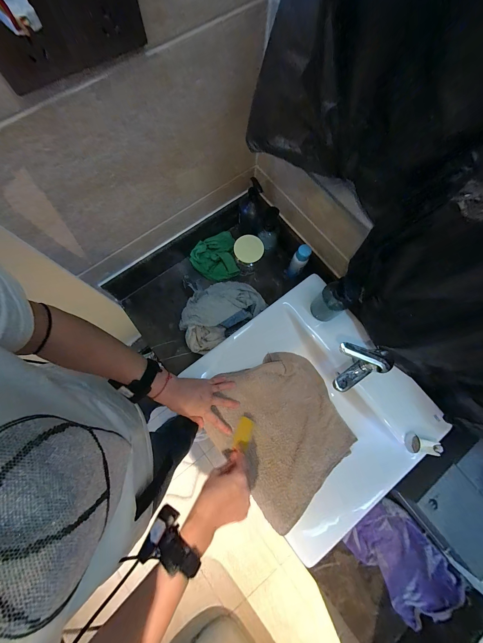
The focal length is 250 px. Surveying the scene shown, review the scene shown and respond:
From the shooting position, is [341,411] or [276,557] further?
[276,557]

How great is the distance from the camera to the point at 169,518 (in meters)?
0.389

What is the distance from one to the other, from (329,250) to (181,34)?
50.1 cm

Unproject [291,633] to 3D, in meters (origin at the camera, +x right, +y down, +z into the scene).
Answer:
(0.231, 1.444, 1.152)

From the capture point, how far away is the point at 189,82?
41.2 centimetres

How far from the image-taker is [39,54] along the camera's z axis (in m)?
0.263

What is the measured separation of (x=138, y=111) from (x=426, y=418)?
0.808 meters

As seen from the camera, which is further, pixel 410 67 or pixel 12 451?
pixel 410 67

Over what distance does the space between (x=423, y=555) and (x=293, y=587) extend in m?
0.960

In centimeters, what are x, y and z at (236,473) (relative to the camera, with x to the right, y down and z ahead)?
(-0.8, 26.0, 42.7)

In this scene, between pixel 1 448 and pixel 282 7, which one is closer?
pixel 1 448

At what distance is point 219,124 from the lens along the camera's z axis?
1.650 ft

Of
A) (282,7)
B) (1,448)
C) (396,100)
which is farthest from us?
(396,100)

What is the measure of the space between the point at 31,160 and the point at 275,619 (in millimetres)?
1862

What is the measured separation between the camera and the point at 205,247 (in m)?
0.767

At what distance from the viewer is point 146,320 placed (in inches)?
29.35

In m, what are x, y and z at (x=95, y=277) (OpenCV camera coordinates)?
(-0.361, -0.110, 0.615)

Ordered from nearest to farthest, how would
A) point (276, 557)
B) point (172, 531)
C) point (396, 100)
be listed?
point (396, 100), point (172, 531), point (276, 557)

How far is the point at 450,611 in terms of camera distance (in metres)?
0.544

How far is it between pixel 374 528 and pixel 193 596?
109.7 cm

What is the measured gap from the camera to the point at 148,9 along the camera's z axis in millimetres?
314

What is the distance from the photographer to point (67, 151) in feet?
1.206

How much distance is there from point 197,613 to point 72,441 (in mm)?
1526
